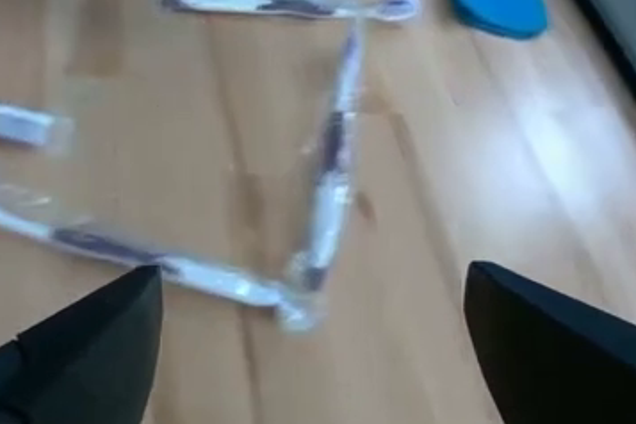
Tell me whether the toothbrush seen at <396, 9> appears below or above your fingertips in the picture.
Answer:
above
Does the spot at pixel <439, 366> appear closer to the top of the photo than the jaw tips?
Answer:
nope
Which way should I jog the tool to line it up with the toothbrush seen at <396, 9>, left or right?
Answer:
right
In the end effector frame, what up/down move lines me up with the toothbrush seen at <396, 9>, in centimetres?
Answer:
up 3.3 centimetres
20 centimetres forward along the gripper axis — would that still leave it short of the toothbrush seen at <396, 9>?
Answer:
yep
